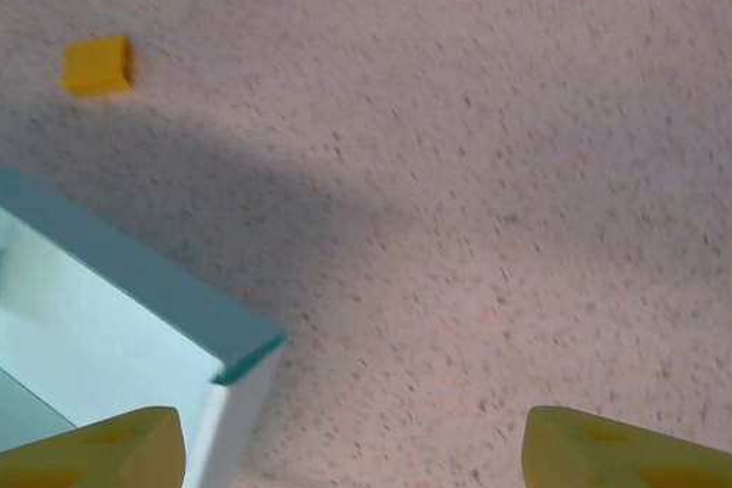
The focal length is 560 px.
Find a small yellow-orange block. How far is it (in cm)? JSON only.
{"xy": [99, 66], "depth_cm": 34.4}
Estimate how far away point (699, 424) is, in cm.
25.8
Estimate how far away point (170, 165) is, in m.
0.33
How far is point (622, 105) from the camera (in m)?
0.31
